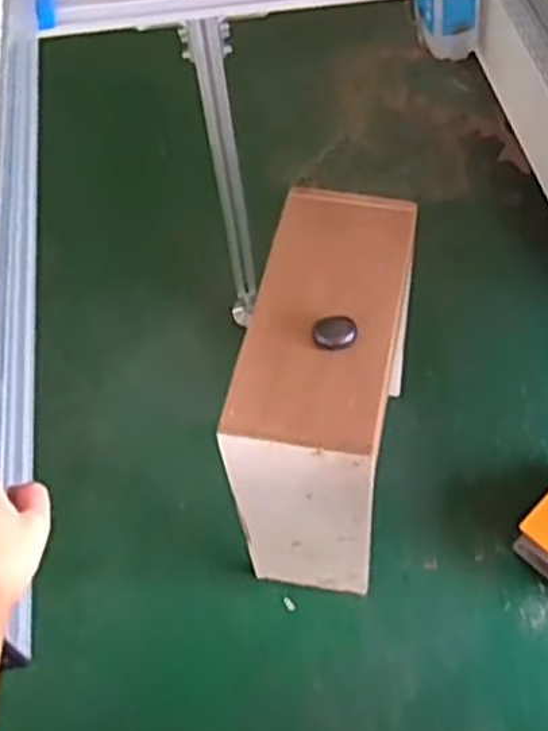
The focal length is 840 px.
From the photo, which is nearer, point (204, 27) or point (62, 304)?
point (204, 27)

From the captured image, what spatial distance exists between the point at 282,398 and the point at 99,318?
2.955 feet

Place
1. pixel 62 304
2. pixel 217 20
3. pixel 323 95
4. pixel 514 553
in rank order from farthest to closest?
pixel 323 95 → pixel 62 304 → pixel 514 553 → pixel 217 20

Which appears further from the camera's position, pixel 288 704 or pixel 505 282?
pixel 505 282

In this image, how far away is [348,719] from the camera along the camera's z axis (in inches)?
58.61

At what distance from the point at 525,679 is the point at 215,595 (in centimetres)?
59.4

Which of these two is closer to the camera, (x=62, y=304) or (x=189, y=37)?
(x=189, y=37)

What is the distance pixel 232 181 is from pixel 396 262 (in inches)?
16.91

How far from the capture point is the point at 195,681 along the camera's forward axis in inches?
61.19

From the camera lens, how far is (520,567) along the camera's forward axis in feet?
5.360

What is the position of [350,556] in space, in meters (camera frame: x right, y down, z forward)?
(0.131, 0.318, 1.423)

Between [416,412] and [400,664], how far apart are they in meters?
0.523

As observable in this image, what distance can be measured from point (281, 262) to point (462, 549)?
0.745 m

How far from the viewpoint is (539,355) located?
6.441 ft

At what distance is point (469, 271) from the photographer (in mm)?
1992

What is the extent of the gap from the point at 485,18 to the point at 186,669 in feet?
5.671

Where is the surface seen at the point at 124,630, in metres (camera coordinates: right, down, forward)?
(-0.269, 0.485, 1.617)

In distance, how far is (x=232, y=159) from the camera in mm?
1521

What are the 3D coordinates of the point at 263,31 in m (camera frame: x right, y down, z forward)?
(-0.032, -1.074, 2.632)

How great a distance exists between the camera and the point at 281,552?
1474 millimetres

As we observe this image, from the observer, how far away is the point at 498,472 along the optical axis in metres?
1.726

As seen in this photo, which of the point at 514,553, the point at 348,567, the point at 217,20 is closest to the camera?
the point at 217,20

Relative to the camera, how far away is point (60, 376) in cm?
188.8
